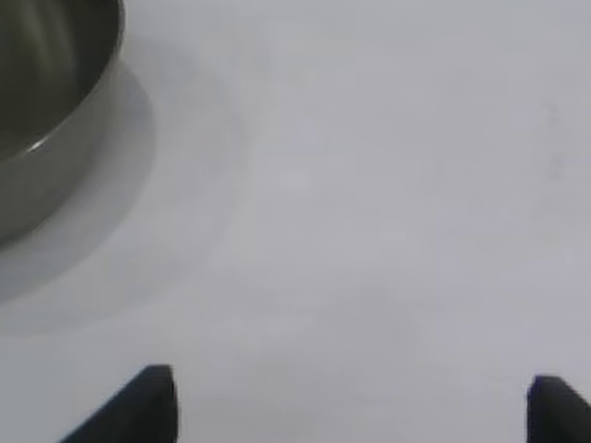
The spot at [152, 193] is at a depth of 43.7cm.
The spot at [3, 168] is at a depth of 33.8cm.
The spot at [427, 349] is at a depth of 37.3cm.
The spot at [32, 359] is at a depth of 37.7cm.
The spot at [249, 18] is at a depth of 52.9cm.
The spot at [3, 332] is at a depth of 38.6cm.
